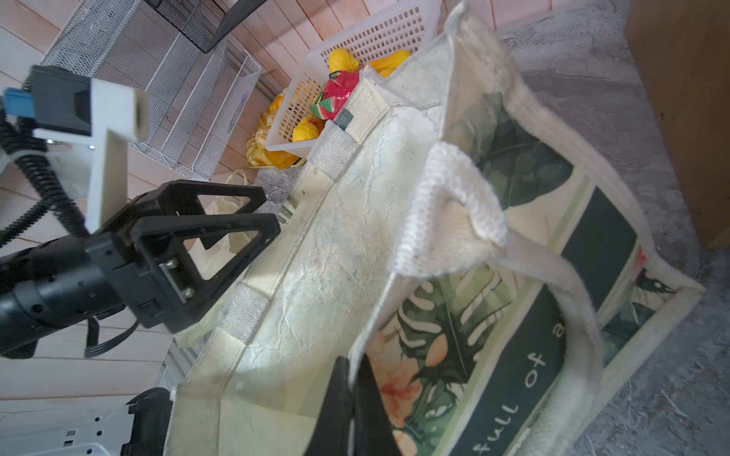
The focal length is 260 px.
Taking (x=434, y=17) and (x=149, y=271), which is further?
(x=434, y=17)

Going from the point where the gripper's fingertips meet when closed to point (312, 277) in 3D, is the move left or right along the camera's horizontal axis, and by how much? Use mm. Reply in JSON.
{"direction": "left", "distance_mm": 29}

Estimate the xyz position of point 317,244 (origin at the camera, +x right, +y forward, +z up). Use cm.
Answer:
(-2.6, 21.9, -1.7)

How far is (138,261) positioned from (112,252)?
0.013 meters

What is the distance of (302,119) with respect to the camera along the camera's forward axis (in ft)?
1.847

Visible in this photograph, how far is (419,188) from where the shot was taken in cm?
7.4

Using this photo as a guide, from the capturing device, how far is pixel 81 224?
0.154 m

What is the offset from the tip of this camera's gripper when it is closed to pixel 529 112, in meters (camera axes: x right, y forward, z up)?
(0.075, 0.010, 0.093)

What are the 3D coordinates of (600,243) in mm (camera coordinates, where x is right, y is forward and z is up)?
(123, 123, -9)

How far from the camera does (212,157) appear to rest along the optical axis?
0.631 meters

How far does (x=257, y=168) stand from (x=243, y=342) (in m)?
0.682

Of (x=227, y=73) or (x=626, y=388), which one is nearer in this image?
(x=626, y=388)

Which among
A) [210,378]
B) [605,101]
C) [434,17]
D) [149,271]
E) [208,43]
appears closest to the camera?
[149,271]

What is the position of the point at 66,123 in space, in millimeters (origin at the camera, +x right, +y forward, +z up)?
(-154, 140, 52)

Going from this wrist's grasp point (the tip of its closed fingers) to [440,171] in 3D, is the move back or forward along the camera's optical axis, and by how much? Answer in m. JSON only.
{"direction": "back", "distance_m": 0.023}

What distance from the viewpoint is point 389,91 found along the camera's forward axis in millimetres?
198

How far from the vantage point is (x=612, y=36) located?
31.8 centimetres

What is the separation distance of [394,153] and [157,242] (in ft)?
0.559

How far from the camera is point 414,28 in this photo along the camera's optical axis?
17.86 inches

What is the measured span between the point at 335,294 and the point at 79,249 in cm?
17.3

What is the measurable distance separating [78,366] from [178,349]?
0.623 ft

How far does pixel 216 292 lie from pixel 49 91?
0.437ft

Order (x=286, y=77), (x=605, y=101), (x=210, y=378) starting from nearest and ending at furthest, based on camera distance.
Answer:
(x=210, y=378), (x=605, y=101), (x=286, y=77)

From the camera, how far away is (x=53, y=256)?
16.0 cm

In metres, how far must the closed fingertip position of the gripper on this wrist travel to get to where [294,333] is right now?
0.128

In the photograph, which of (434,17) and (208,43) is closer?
(434,17)

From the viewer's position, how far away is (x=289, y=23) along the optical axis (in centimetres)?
59.6
